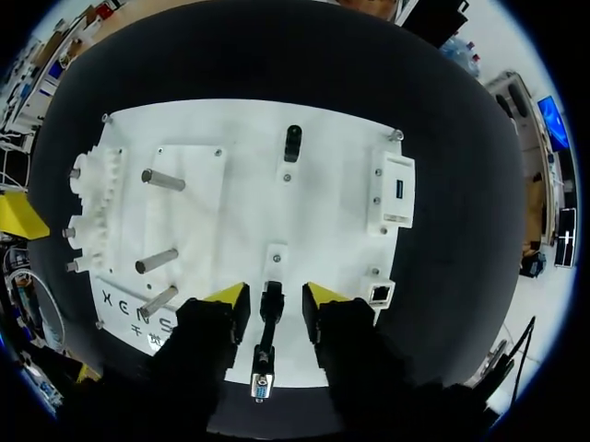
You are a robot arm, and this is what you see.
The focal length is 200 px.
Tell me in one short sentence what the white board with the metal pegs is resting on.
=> The white board is resting on a dark, black surface.
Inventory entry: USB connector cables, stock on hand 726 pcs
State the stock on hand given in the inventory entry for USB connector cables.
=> 726 pcs
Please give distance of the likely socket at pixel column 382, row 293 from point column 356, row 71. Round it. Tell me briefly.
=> Just about 20 cm.
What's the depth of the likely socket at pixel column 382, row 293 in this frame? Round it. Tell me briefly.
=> The camera is 12 cm from the likely socket at pixel column 382, row 293.
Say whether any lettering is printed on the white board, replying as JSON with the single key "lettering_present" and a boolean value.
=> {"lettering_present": true}
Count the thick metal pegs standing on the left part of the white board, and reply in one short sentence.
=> There are three thick metal pegs.
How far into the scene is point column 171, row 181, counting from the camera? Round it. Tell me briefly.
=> 10 cm or so.
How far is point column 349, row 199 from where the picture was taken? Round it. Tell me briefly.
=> Roughly 13 cm.
